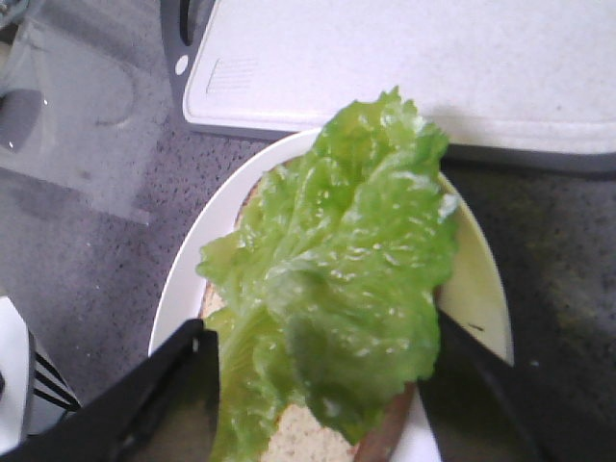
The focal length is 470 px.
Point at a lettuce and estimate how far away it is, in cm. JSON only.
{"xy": [346, 261], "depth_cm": 12.4}
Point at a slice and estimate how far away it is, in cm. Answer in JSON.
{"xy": [299, 438], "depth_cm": 16.4}
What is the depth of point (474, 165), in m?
0.170
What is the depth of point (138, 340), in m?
0.297
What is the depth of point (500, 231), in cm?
15.6
